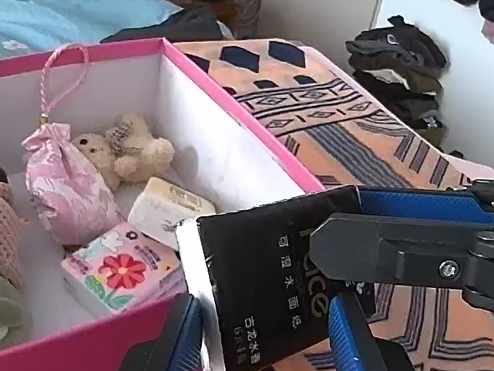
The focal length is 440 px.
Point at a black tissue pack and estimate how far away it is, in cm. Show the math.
Location: (266, 276)
Edges: (264, 205), (298, 351)
Apparent span = sqrt((298 - 264)**2 + (351 - 205)**2) = 150 px
Physical span ~ 4.5 cm
Depth = focal length * physical span / apparent span = 440 * 4.5 / 150 = 13.2 cm
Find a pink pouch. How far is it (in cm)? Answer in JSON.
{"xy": [66, 182], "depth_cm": 26.9}
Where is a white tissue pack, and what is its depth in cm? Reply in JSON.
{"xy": [170, 207], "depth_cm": 25.4}
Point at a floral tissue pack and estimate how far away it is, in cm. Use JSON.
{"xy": [119, 269], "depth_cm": 25.4}
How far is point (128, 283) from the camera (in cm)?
24.8
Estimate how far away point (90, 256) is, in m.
0.255
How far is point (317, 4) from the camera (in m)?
2.109
